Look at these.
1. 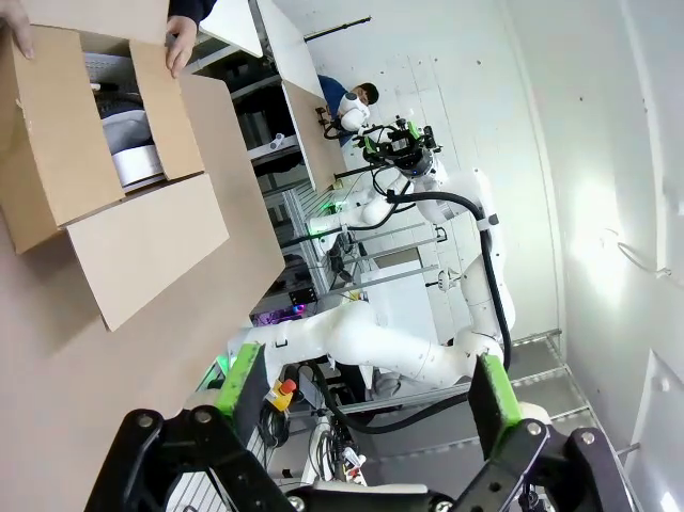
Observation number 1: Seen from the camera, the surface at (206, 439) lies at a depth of 9 cm.
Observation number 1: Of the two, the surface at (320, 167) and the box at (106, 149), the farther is the surface at (320, 167).
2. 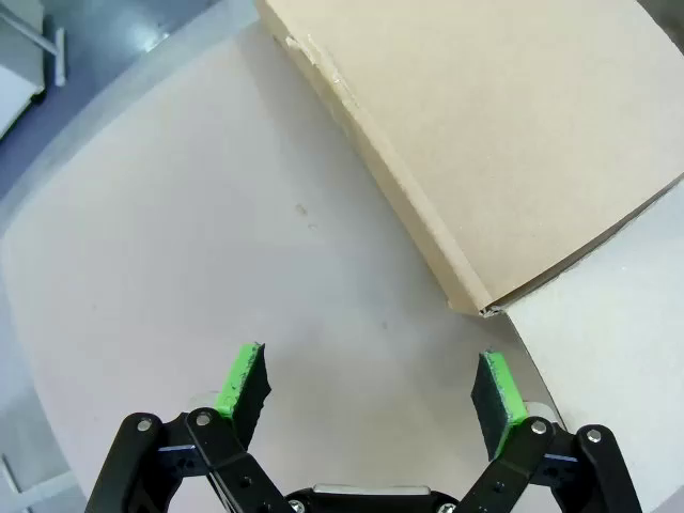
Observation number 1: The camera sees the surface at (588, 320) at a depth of 285 cm.
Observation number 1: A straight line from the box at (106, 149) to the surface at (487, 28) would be 347 cm long.
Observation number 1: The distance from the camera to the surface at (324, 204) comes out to 239 cm.
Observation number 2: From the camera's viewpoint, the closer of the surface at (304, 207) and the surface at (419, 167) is the surface at (419, 167).
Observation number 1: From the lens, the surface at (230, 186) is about 94 cm away.
